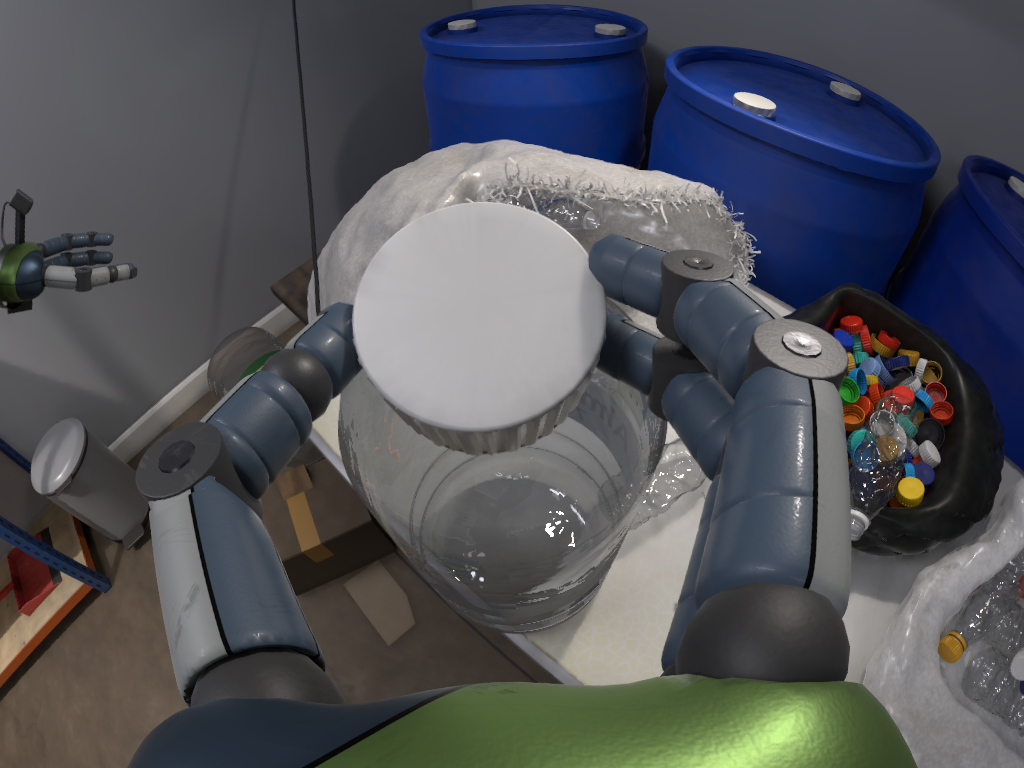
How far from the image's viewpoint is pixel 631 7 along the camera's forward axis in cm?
109.5

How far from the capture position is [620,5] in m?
1.112

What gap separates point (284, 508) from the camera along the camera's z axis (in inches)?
39.95

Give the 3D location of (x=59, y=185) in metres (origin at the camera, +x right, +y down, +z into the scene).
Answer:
(-1.149, -0.504, 0.798)

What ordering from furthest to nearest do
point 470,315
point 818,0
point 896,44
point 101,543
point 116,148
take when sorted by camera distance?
point 101,543, point 116,148, point 818,0, point 896,44, point 470,315

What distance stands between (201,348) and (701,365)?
1717 millimetres

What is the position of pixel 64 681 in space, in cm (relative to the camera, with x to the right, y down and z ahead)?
(-139.1, 92.5, 86.7)

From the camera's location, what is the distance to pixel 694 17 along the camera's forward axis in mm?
1001

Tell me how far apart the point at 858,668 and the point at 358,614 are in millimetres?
1058

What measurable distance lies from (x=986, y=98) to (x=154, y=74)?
78.59 inches

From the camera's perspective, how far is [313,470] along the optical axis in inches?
42.21

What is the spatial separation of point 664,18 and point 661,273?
143.5cm

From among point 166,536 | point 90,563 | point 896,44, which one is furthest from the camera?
point 90,563

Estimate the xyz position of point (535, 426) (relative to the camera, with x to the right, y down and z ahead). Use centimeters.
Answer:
(0.5, 0.9, 10.9)

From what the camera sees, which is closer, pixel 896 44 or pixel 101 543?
pixel 896 44

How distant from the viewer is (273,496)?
1033mm

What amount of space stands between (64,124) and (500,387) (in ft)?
4.630

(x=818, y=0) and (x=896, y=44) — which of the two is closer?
(x=896, y=44)

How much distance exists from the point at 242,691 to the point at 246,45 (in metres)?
1.526

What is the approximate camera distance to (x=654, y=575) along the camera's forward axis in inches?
17.46

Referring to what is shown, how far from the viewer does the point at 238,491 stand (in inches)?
3.20

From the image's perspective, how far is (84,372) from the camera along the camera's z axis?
1100 mm

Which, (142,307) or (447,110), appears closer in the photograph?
(447,110)
